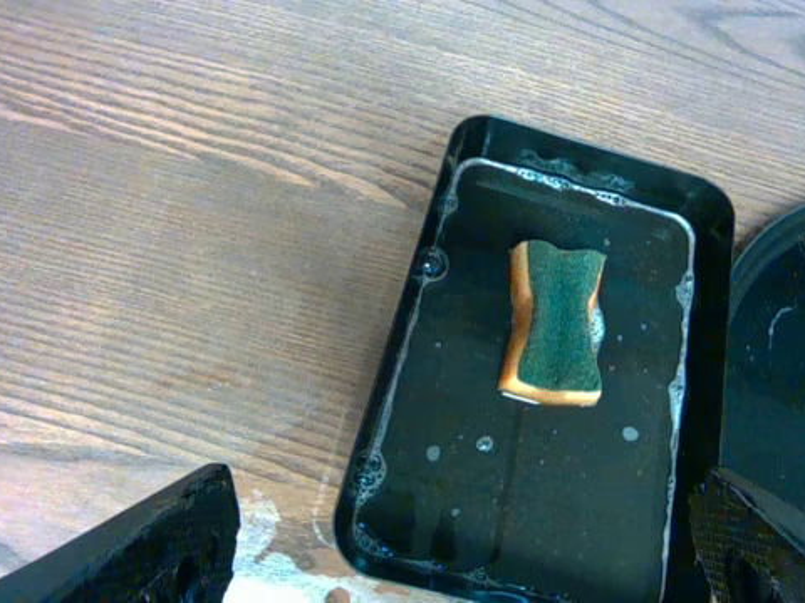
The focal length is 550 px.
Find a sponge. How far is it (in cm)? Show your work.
Position in the image: (550, 376)
Edge pixels: (549, 404), (561, 250)
Size in pixels = sqrt((561 - 549)^2 + (404 - 250)^2) = 154 px
Actual size: about 9.1 cm
Depth = focal length * actual size / size in pixels = 550 * 9.1 / 154 = 32.5 cm
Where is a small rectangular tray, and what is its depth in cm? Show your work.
Position in the image: (514, 499)
Edge pixels: (390, 336), (717, 418)
Size in pixels = sqrt((717 - 390)^2 + (418 - 336)^2) = 337 px
Actual size: about 19.1 cm
Depth = focal length * actual size / size in pixels = 550 * 19.1 / 337 = 31.2 cm
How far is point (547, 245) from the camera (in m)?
0.323
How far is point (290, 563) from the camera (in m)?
0.275
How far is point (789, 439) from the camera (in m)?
0.332
